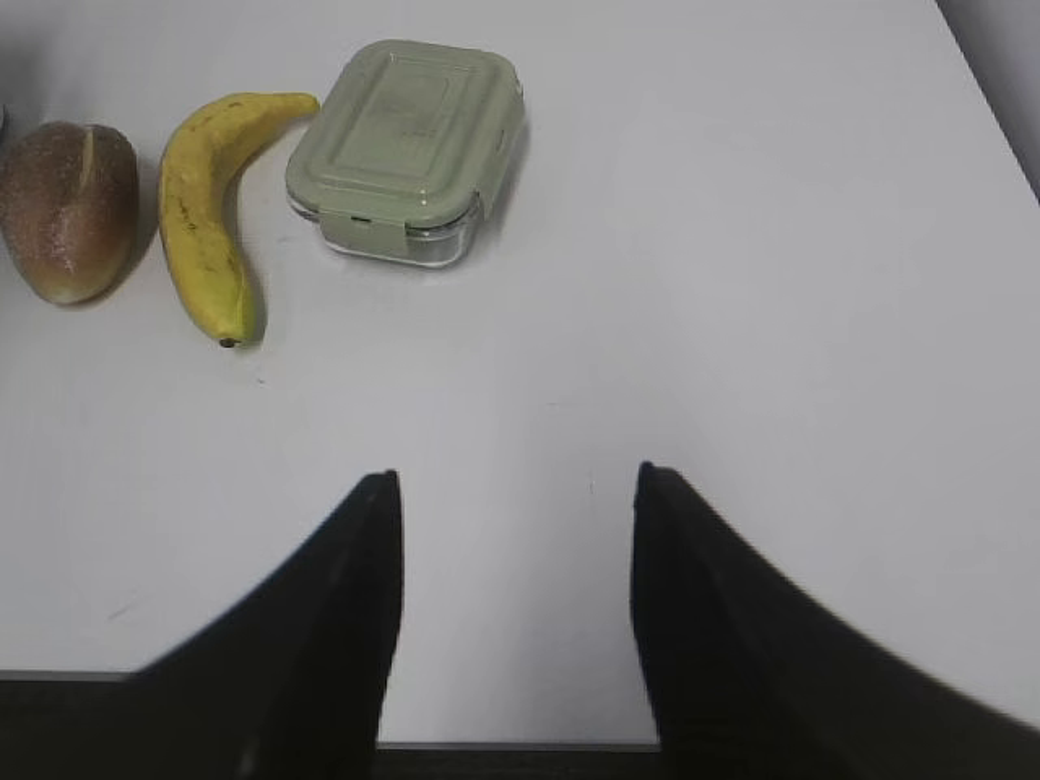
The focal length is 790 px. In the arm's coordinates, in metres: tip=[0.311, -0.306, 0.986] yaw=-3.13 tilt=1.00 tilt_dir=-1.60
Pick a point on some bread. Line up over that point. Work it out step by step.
Bread: pixel (65, 210)
Where the gripper would land: (470, 744)
Error right in the picture ≈ -0.209 m
Error up in the picture ≈ 0.245 m
Picture right, in the arm's axes = (cos(yaw), sin(yaw)) = (cos(-3.13), sin(-3.13)) = (-1.000, -0.012)
Picture up, in the arm's axes = (-sin(yaw), cos(yaw)) = (0.012, -1.000)
Move = error right × picture right + error up × picture up = -0.209 × (-1.000, -0.012) + 0.245 × (0.012, -1.000) = (0.212, -0.242) m
Goal = tip + move = (0.311, -0.306) + (0.212, -0.242) = (0.523, -0.548) m
Distance to move = √(0.212² + (-0.242)²) = 0.322 m
Lined up before moving (within 0.02 m)? 0.322 ≥ 0.02, so no
